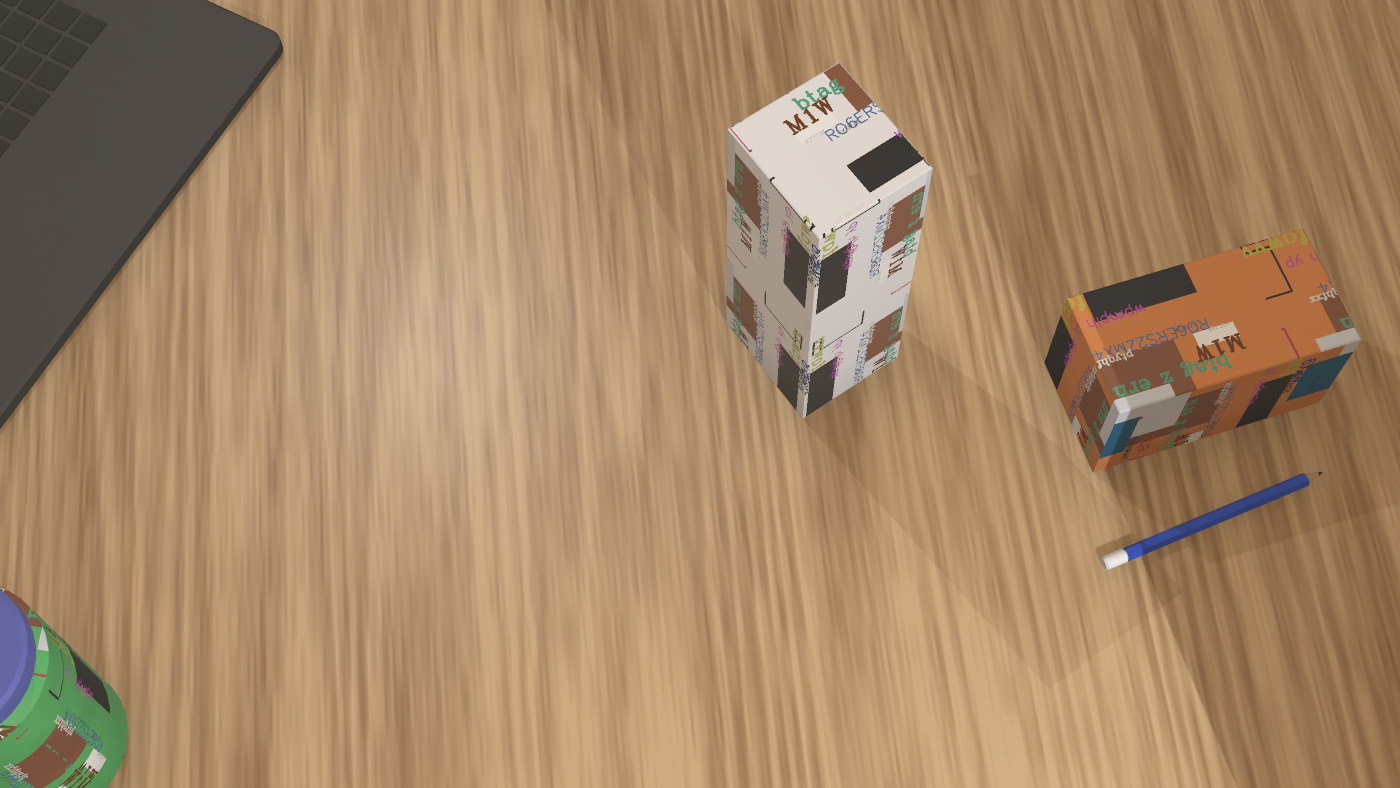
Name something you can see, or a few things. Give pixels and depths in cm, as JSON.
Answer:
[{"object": "pencil", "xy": [1207, 520], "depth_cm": 99.8}]

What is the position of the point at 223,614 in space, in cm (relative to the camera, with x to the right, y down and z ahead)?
(-24.7, 11.4, 98.9)

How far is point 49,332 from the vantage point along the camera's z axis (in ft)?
3.434

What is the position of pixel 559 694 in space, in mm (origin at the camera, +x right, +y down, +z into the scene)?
(-71, 153, 969)

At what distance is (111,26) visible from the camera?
3.716 ft

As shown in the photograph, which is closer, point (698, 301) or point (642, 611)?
point (642, 611)

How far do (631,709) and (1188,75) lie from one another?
0.500m

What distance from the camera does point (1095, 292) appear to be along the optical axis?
976 mm

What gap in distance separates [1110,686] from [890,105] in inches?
14.32

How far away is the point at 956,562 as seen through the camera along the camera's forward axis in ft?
3.272

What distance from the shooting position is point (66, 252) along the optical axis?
1.068 meters

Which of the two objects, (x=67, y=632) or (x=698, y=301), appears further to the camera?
(x=698, y=301)

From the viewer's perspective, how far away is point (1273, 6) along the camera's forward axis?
3.755ft

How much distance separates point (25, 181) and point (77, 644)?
0.914ft

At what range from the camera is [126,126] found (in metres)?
1.103

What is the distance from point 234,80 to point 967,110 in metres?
0.429

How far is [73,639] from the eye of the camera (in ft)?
3.230

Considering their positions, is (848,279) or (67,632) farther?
(67,632)
